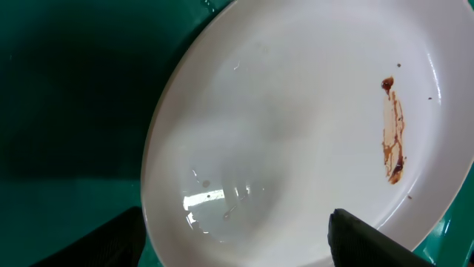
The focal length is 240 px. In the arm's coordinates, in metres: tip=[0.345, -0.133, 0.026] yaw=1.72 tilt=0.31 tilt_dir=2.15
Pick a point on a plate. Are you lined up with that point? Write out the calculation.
Plate: at (312, 122)
Where the gripper would land: (220, 182)
Error right in the image ≈ 0.050 m
Error up in the image ≈ 0.028 m
Image right, in the arm's axes = (cos(yaw), sin(yaw)) = (cos(1.72), sin(1.72)) = (-0.149, 0.989)
Image up, in the arm's axes = (-sin(yaw), cos(yaw)) = (-0.989, -0.149)
Move = error right × image right + error up × image up = 0.050 × (-0.149, 0.989) + 0.028 × (-0.989, -0.149) = (-0.035, 0.045) m
New position = tip + move = (0.345, -0.133) + (-0.035, 0.045) = (0.310, -0.088) m
Distance to move = √((-0.035)² + 0.045²) = 0.057 m
Lined up (within 0.02 m)? 0.057 ≥ 0.02, so no
